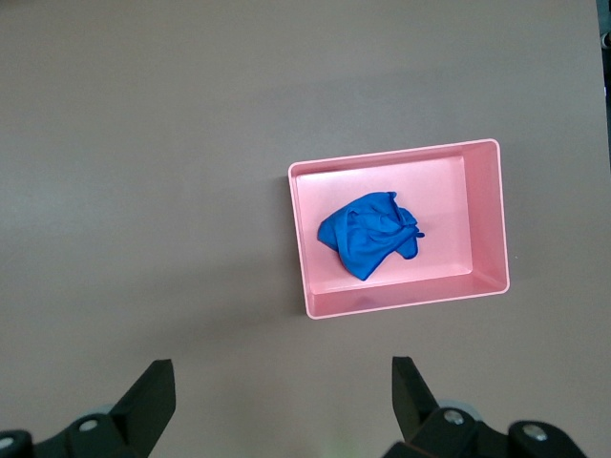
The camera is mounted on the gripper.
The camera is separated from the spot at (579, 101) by 0.650 m.
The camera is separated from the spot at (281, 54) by 0.628 m.
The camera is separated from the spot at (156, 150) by 0.639 m.
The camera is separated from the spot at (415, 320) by 0.684 m.
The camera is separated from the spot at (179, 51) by 0.623 m.
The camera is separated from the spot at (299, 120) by 0.641 m.
